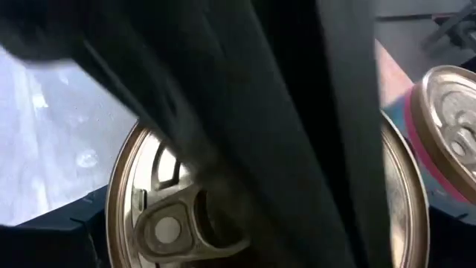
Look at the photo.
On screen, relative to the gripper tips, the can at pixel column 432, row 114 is higher.
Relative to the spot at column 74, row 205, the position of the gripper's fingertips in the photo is higher.
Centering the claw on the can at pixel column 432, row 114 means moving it 87 mm to the right and 23 mm up.
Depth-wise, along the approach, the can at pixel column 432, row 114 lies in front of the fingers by 20 mm.
